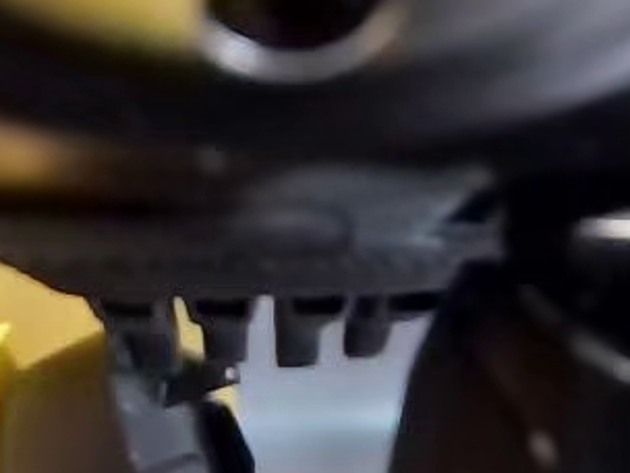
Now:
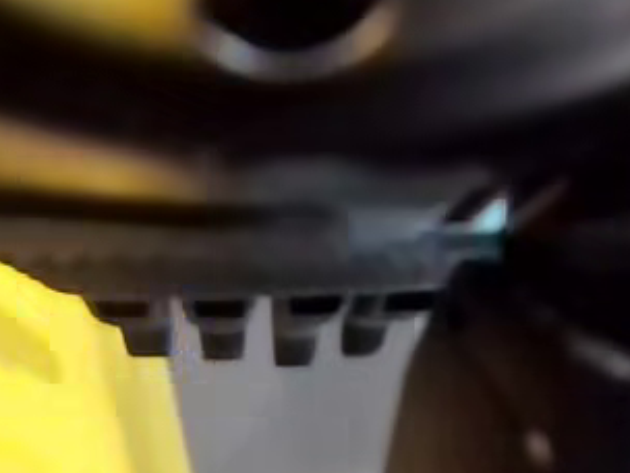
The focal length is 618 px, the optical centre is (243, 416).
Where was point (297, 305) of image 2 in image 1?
on the gripper
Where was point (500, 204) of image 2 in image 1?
on the gripper
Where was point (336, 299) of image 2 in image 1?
on the gripper
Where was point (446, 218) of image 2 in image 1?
on the gripper
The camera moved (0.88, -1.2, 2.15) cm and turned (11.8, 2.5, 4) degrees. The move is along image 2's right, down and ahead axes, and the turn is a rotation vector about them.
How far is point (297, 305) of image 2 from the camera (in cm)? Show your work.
In image 1: it moves with the camera, so can't triangulate
Depth by eye ≈ 9.8 cm
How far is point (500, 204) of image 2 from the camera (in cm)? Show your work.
In image 1: it moves with the camera, so can't triangulate
Depth by eye ≈ 5.3 cm
